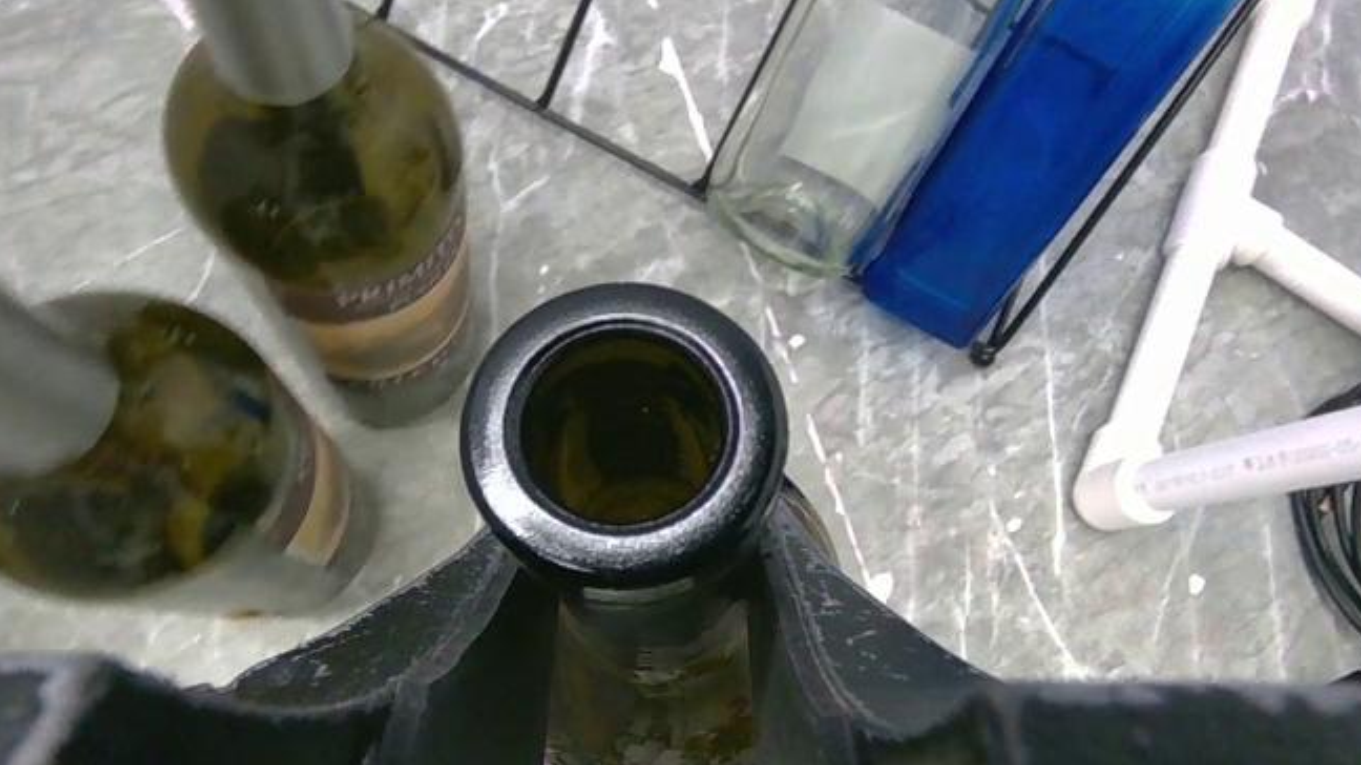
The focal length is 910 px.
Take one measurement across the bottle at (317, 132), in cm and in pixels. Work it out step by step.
Physical size ≈ 6.9 cm
Opposite edges: (193, 217), (423, 62)
Size in pixels = sqrt((423 - 193)^2 + (217 - 62)^2) = 277 px
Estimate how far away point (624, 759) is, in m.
0.156
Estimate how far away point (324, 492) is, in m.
0.263
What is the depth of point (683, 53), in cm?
48.0
